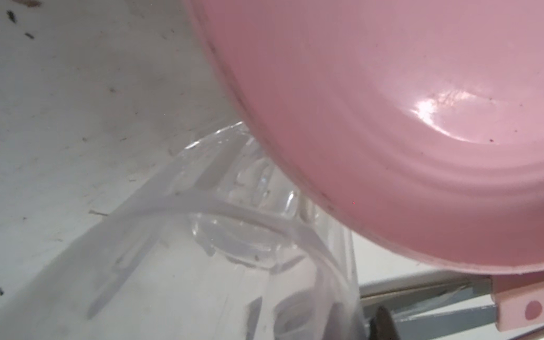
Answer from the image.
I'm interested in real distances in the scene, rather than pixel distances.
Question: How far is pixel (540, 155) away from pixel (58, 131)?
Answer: It comes to 173 mm.

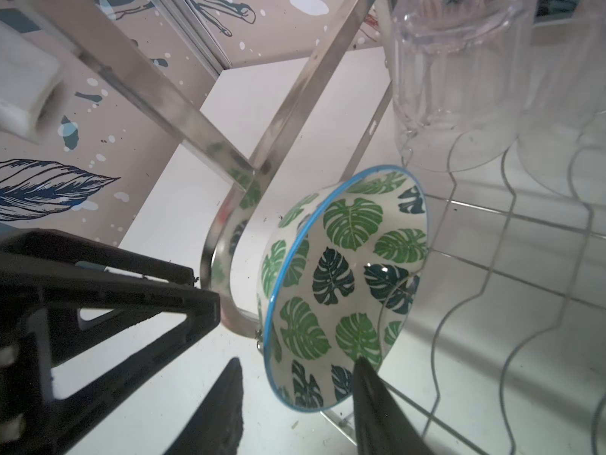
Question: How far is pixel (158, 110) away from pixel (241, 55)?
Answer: It comes to 547 mm.

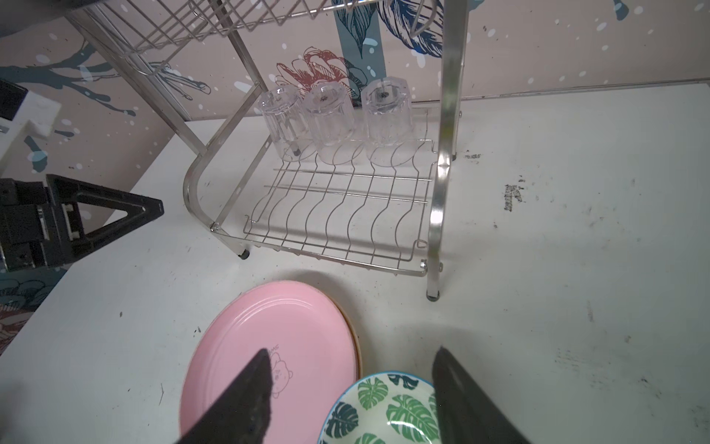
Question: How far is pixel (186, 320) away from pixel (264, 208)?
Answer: It comes to 207 mm.

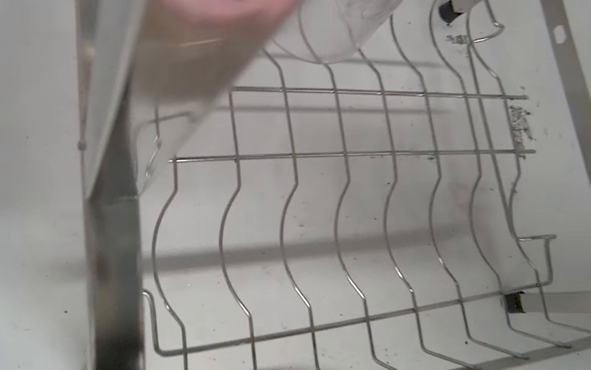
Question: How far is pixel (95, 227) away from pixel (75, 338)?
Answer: It comes to 157 mm.

